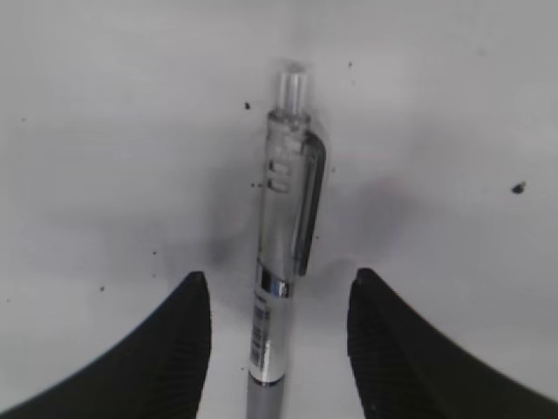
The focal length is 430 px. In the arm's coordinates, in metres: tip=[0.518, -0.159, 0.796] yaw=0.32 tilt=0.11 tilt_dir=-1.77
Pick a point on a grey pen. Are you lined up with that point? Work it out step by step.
Grey pen: pixel (295, 153)
Spot straight below the gripper: (276, 282)
Error right in the image ≈ 0.004 m
Error up in the image ≈ 0.039 m
Image right, in the arm's axes = (cos(yaw), sin(yaw)) = (cos(0.32), sin(0.32)) = (0.949, 0.315)
Image up, in the arm's axes = (-sin(yaw), cos(yaw)) = (-0.315, 0.949)
Move = error right * image right + error up * image up = 0.004 * (0.949, 0.315) + 0.039 * (-0.315, 0.949) = (-0.008, 0.038) m
Goal = tip + move = (0.518, -0.159) + (-0.008, 0.038) = (0.510, -0.121) m
Distance to move = sqrt((-0.008)^2 + 0.038^2) = 0.039 m
Lined up (within 0.02 m)? 0.039 >= 0.02, so no
